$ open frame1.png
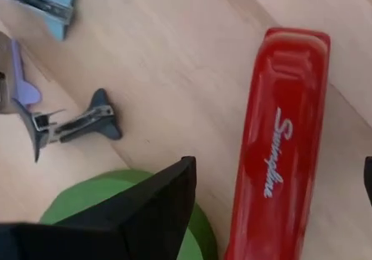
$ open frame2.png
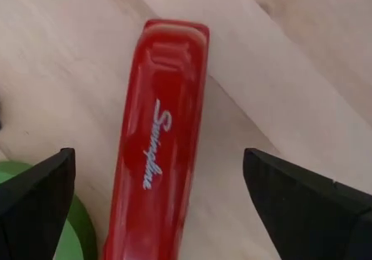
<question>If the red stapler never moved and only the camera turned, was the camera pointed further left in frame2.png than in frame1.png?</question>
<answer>no</answer>
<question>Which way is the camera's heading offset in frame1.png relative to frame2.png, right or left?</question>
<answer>left</answer>
